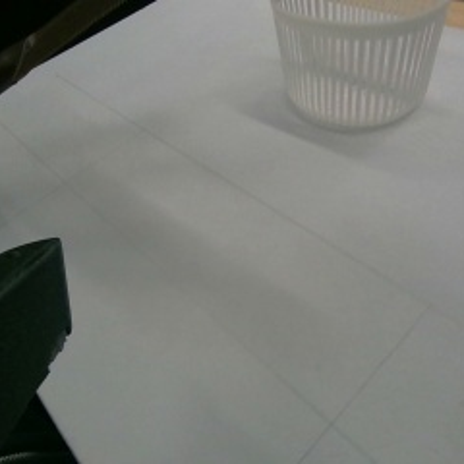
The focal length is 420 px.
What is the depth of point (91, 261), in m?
0.321
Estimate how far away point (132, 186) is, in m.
0.367
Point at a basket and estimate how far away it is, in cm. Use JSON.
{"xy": [356, 58], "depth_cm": 30.6}
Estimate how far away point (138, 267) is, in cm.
30.9
